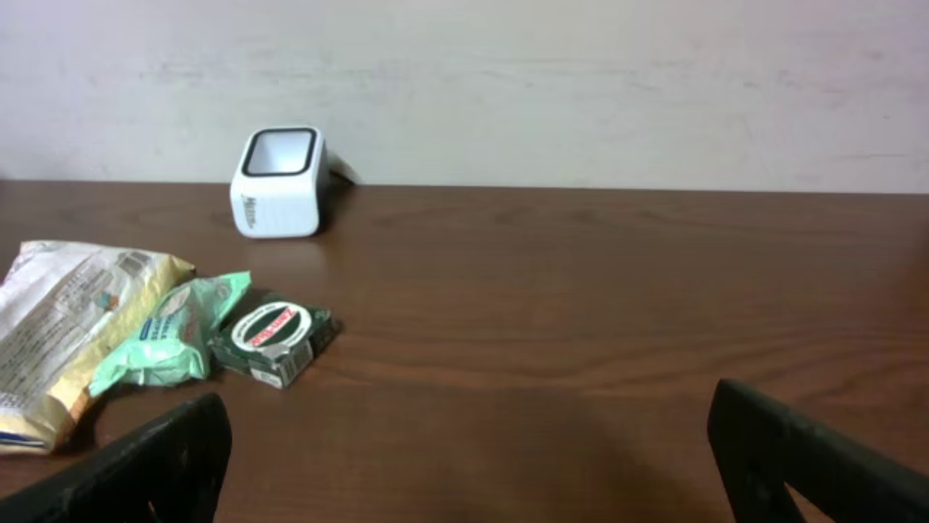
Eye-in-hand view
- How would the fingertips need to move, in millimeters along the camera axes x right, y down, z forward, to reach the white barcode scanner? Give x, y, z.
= [-181, -121, 385]
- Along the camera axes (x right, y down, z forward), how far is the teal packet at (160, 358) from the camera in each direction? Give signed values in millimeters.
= [-195, 64, 304]
